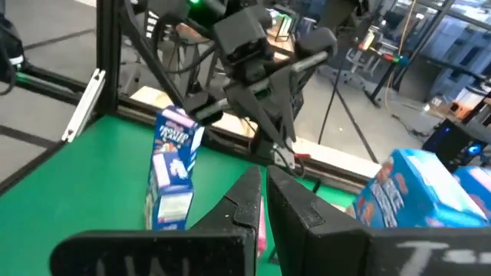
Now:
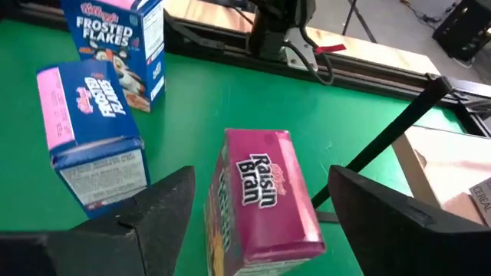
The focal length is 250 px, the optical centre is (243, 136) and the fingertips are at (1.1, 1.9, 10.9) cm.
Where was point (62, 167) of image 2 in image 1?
[164, 193]
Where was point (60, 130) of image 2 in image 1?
[164, 179]
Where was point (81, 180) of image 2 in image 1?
[165, 202]
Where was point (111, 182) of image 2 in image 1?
[174, 207]
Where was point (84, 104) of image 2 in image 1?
[173, 171]
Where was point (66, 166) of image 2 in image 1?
[164, 194]
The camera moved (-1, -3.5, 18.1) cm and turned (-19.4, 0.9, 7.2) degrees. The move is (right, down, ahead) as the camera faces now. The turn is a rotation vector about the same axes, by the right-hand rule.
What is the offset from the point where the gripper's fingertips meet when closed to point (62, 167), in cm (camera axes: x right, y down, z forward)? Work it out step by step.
Same point in image 1: (164, 193)
Lens distortion: small
Without the rotation = (164, 193) rotated by (19.4, -0.9, -7.2) degrees = (164, 117)
Shift in x = 164 - 62 = 102 px
Pixels from centre = 164 - 243 = -79 px
Depth = (focal length · move right - pixels from centre · move ahead) / shift = (250 · (-1) - (-79) · 18.1) / 102 = (-250 - (-1429.9)) / 102 = 1179.9 / 102 = 11.6 cm
Right of the camera = (x - centre x) · depth / focal length = (62 - 243) · 11.6 / 250 = -8.4 cm
Down from the camera = (y - centre y) · depth / focal length = (167 - 136) · 11.6 / 250 = 1.4 cm
From the fingertips = (right, down, depth) - fingertips = (-8.4, 1.4, 11.6) - (1.1, 1.9, 10.9) = (-9.5, -0.5, 0.7) cm
Between the fingers? no
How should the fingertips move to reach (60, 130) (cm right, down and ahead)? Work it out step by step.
Same point in image 1: (164, 179)
Lens distortion: small
Without the rotation = (164, 179) rotated by (19.4, -0.9, -7.2) degrees = (161, 104)
Shift in x = 161 - 60 = 101 px
Pixels from centre = 161 - 243 = -82 px
Depth = (focal length · move right - pixels from centre · move ahead) / shift = (250 · (-1) - (-82) · 18.1) / 101 = (-250 - (-1484.2)) / 101 = 1234.2 / 101 = 12.2 cm
Right of the camera = (x - centre x) · depth / focal length = (60 - 243) · 12.2 / 250 = -8.9 cm
Down from the camera = (y - centre y) · depth / focal length = (130 - 136) · 12.2 / 250 = -0.3 cm
From the fingertips = (right, down, depth) - fingertips = (-8.9, -0.3, 12.2) - (1.1, 1.9, 10.9) = (-10.0, -2.2, 1.3) cm
Between the fingers? no
